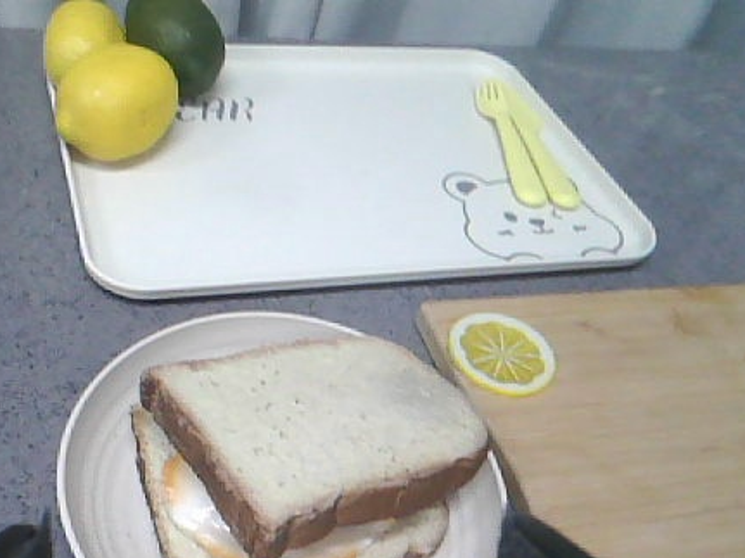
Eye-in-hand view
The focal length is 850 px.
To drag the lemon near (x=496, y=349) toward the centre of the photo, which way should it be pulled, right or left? left
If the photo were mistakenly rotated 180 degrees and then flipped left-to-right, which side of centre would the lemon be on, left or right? right
